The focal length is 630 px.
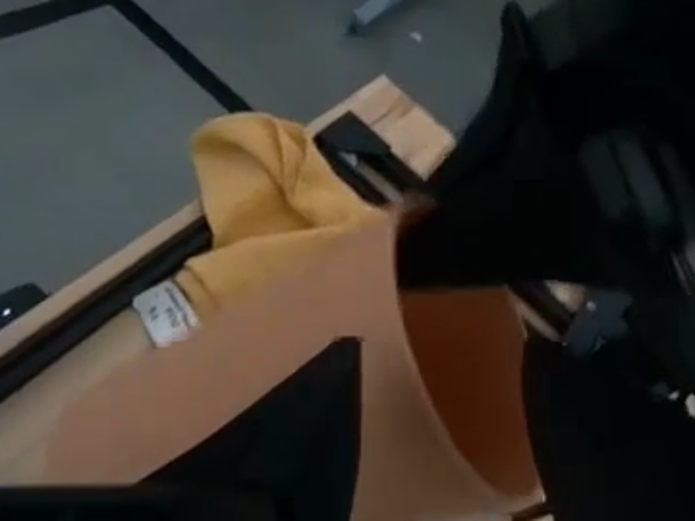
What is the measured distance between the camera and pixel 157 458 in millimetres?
168

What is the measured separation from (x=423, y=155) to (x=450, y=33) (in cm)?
207.9

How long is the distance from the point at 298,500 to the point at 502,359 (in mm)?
128

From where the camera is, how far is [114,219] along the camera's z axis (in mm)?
1513

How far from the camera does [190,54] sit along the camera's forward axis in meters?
1.911

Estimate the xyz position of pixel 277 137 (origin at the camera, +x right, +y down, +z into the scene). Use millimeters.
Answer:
(-61, -109, 561)

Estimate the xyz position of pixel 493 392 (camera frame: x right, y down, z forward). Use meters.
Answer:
(0.043, 0.038, 0.179)

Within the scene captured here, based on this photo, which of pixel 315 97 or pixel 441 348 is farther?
pixel 315 97

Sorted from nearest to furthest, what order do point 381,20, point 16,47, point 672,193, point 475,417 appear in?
point 672,193
point 475,417
point 16,47
point 381,20

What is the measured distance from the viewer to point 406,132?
71.5 centimetres

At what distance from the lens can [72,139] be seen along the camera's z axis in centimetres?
159.3

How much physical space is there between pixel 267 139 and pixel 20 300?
47.1 centimetres

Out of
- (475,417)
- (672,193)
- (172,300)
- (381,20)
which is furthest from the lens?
(381,20)

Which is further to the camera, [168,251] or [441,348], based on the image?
[168,251]

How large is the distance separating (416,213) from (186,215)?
413 millimetres

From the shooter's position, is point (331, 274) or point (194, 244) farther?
point (194, 244)

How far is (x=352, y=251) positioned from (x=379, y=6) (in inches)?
93.42

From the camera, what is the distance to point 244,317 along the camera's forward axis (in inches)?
6.53

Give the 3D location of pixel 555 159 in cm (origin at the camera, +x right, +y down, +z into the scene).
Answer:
(4.6, -2.3, 13.6)

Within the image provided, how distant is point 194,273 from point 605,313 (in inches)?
15.91

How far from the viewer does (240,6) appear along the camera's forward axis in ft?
7.012

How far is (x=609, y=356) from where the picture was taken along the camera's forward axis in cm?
57.2

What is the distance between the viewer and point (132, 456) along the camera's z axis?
0.176 m
